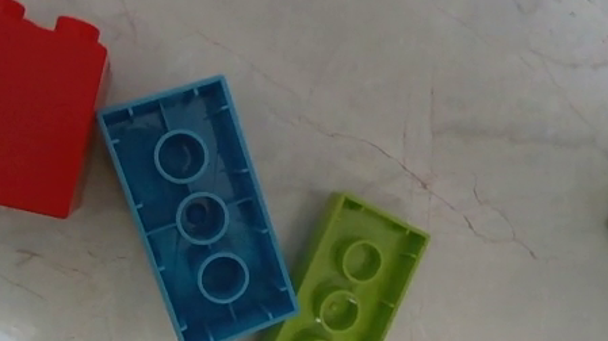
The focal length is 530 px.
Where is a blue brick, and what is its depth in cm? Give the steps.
Location: (176, 141)
Opposite edges: (159, 93), (240, 336)
Size in pixels = sqrt((240 - 159)^2 + (336 - 93)^2) = 256 px
Physical size ≈ 6.3 cm
Depth = focal length * physical size / size in pixels = 530 * 6.3 / 256 = 13.0 cm
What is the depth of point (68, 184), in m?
0.114
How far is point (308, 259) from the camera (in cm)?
15.2
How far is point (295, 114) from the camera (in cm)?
15.7
